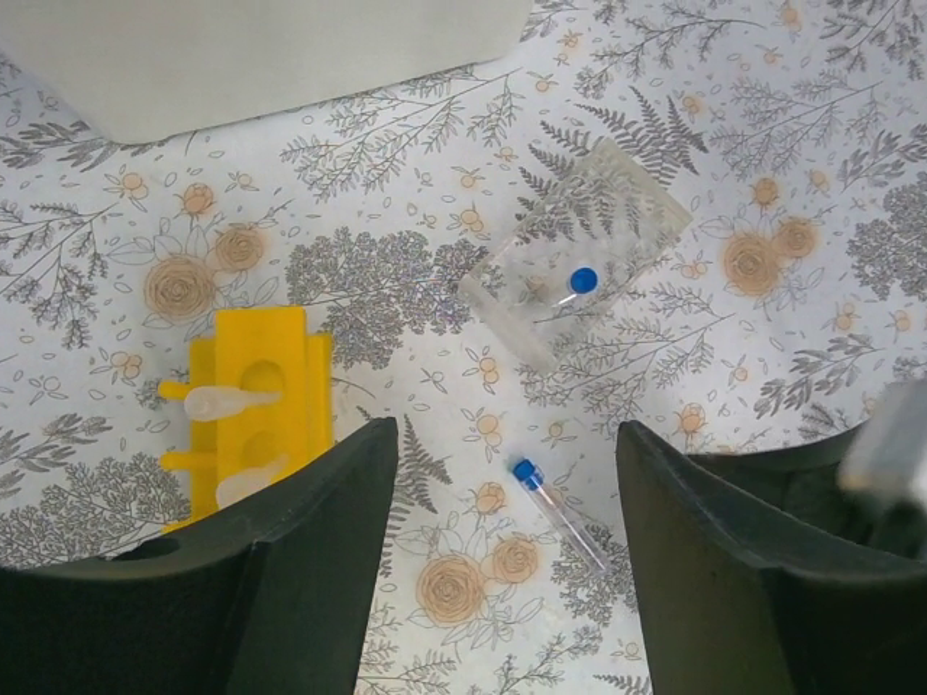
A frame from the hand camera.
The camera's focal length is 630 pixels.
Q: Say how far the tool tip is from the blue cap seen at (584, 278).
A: roughly 0.179 meters
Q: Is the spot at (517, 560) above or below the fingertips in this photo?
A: below
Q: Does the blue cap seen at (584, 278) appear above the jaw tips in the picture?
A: yes
